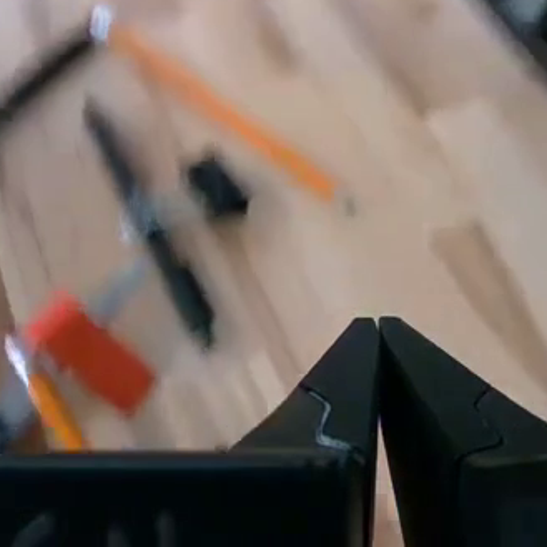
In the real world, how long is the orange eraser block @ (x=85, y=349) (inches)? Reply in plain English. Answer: Taking its longest dimension, the orange eraser block @ (x=85, y=349) measures about 2.0 in.
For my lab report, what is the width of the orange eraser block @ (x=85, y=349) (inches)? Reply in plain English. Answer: The orange eraser block @ (x=85, y=349) has a width of 0.7 in.
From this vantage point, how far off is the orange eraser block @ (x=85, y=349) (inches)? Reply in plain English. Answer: The orange eraser block @ (x=85, y=349) is at a depth of 7.8 in.
